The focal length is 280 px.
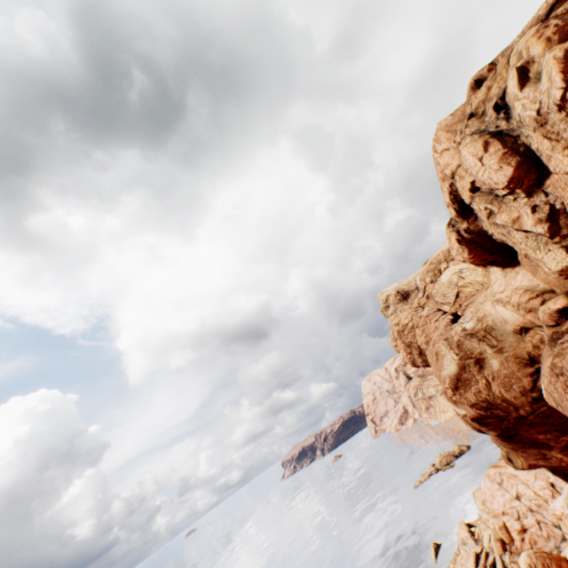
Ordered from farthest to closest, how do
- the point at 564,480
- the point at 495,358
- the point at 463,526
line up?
the point at 463,526 → the point at 564,480 → the point at 495,358

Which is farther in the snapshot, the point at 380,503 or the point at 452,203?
the point at 380,503

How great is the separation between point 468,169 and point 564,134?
3679 millimetres

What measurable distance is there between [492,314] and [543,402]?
7375mm

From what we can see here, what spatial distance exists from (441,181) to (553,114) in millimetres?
8254

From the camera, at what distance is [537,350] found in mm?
19672

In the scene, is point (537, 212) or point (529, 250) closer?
point (537, 212)

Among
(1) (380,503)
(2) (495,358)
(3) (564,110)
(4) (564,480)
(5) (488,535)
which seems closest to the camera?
(3) (564,110)

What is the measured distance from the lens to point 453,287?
198 feet

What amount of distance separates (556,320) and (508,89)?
1226 centimetres

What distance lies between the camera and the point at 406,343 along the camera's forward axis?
66.5 m

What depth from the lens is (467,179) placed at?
15859 mm

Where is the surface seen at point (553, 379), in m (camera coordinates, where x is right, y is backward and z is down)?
(16.06, -16.94, 5.69)

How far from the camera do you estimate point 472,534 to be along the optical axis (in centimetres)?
3584

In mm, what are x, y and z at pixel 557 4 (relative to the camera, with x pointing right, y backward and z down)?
(16419, -17031, -16739)

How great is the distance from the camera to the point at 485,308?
21.3 metres

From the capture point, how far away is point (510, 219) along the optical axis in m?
14.3

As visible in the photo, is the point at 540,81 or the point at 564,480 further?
the point at 564,480

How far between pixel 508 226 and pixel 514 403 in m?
15.4

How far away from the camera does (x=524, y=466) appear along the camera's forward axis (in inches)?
1041

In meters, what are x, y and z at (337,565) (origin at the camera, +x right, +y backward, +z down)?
(11.51, -60.88, 60.40)

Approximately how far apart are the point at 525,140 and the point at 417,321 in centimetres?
5639

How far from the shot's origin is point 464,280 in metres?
58.3
